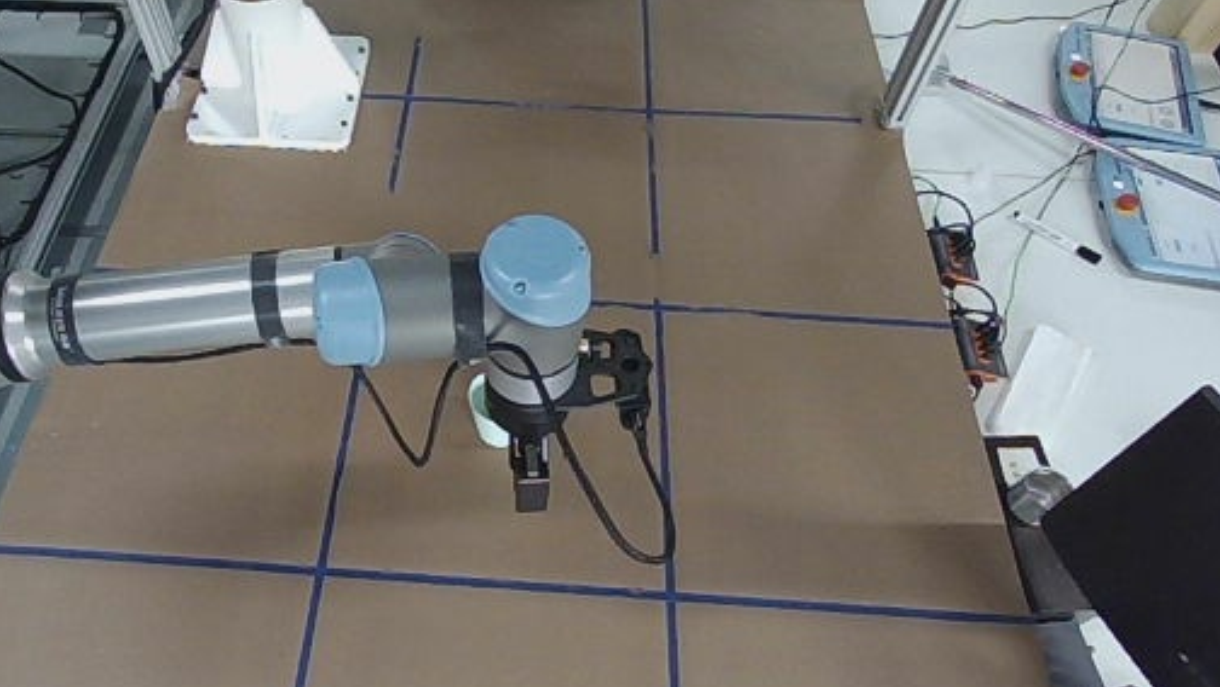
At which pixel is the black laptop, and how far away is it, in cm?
(1170, 533), 82.3 cm
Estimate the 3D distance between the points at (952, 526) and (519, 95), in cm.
90.5
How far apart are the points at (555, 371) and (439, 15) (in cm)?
111.7
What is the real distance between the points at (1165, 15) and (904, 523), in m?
1.34
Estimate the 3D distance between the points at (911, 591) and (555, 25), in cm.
108.0
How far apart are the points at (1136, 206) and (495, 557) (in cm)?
120.2
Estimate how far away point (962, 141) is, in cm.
157.7
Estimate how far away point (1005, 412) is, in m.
1.24
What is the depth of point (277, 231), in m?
1.31
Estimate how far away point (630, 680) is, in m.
0.96
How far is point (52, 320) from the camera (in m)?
0.72
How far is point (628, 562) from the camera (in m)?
1.03
